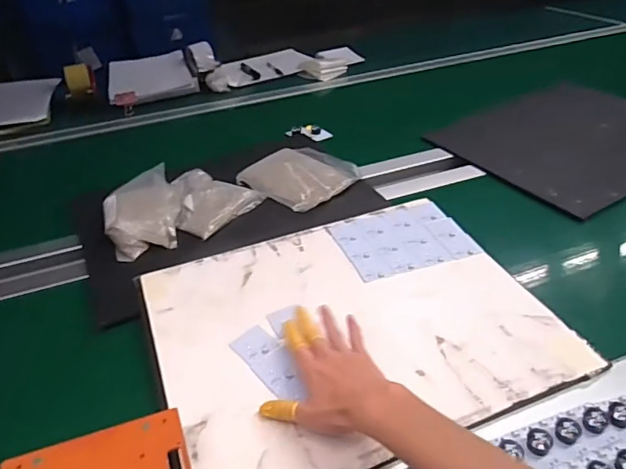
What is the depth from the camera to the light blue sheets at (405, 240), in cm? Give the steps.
Edges: (327, 227), (483, 252)
Real size parallel to the image plane ≈ 23.9 cm
Size in the image = √((483 − 327)² + (252 − 227)²) = 158 px
Focal length ≈ 500 px
Depth = focal length × real size / size in the image = 500 × 23.9 / 158 = 75.6 cm
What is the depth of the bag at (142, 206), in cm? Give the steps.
Edges: (104, 231), (182, 196)
Real size parallel to the image plane ≈ 14.0 cm
Size in the image = √((182 − 104)² + (231 − 196)²) = 85 px
Depth = focal length × real size / size in the image = 500 × 14.0 / 85 = 82.4 cm
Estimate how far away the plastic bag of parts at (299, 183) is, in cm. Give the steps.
Edges: (236, 182), (360, 178)
Real size parallel to the image plane ≈ 22.5 cm
Size in the image = √((360 − 236)² + (182 − 178)²) = 124 px
Depth = focal length × real size / size in the image = 500 × 22.5 / 124 = 90.7 cm
